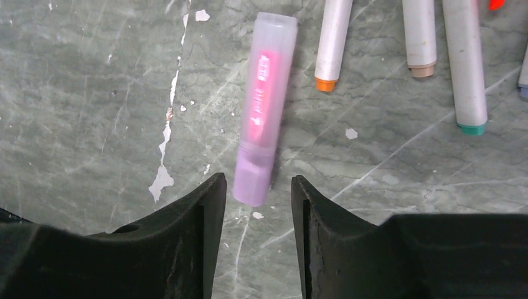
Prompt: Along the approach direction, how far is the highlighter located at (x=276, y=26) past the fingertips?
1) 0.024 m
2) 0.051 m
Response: 2

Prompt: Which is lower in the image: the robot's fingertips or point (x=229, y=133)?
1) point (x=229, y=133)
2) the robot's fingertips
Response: 2

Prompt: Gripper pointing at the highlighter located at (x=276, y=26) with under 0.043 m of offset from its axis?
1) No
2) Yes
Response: 1

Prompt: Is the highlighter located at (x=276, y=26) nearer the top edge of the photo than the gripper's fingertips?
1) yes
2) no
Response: 1

